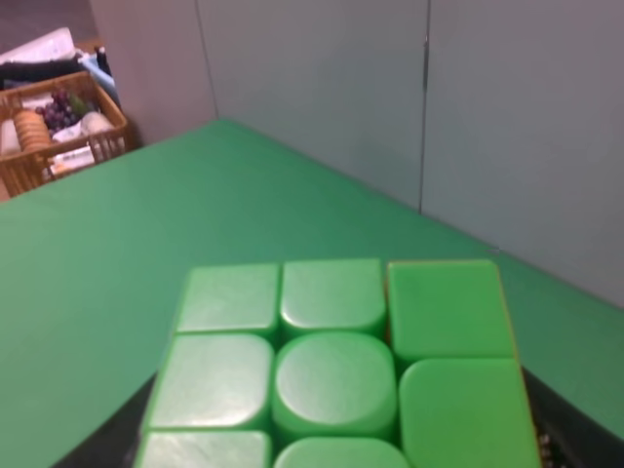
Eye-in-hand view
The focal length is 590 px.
**Tell me the distance between the camera and the spot at pixel x=380, y=250. Give it in meters.**
0.557 meters

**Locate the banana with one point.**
I don't see the banana anywhere in the frame.

**Compute the depth of the spot at pixel x=136, y=344 in camera coordinates. Give it in meters.**
0.480 meters

**What is the distance between the camera and the wicker basket at x=58, y=132 (meters)?**
1.138 meters

